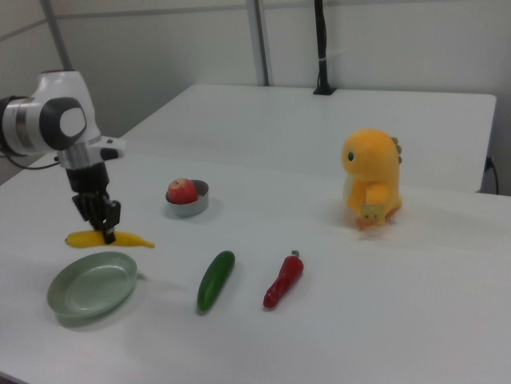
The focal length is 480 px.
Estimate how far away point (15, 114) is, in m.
0.810
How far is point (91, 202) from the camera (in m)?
0.978
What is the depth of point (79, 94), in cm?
89.1
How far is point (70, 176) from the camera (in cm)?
95.0
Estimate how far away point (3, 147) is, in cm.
83.1
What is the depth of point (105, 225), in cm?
100.1
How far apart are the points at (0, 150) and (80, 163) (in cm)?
13.9
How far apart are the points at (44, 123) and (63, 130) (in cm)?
3.3
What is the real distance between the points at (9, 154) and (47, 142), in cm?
9.5
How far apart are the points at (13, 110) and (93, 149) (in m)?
0.157
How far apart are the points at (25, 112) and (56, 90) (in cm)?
7.1
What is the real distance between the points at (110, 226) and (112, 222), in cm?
1.3
